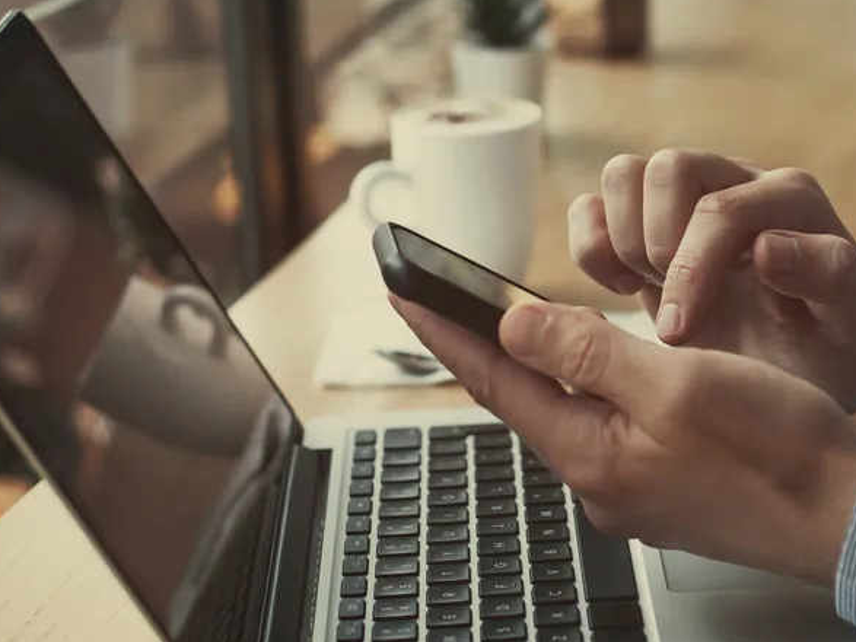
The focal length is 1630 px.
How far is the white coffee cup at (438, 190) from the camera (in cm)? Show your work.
Opposite edges: (349, 189), (538, 189)
Physical size ≈ 12.1 cm
Size in pixels = 538 - 349 = 189 px
Depth = focal length · physical size / size in pixels = 1630 · 12.1 / 189 = 104.4 cm
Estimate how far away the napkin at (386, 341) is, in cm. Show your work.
Opposite edges: (325, 339), (655, 339)
Physical size ≈ 19.7 cm
Size in pixels = 655 - 325 = 330 px
Depth = focal length · physical size / size in pixels = 1630 · 19.7 / 330 = 97.3 cm
